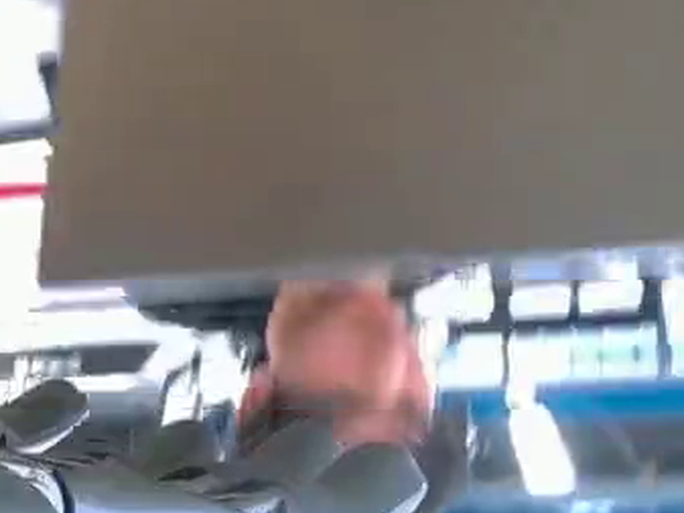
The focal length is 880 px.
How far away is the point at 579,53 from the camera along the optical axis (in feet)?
0.85

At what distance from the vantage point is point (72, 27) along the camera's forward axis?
0.931 feet

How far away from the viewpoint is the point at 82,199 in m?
0.27

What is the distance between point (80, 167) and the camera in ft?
0.89

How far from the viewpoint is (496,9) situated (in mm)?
266

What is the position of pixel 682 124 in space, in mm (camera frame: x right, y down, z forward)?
(89, -36, 252)

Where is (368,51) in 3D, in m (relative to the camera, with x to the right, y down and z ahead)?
(0.007, -0.062, 0.268)

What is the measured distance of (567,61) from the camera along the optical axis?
260mm

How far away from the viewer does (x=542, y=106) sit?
10.15 inches

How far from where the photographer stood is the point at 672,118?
0.829 ft

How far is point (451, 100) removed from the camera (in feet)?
0.86
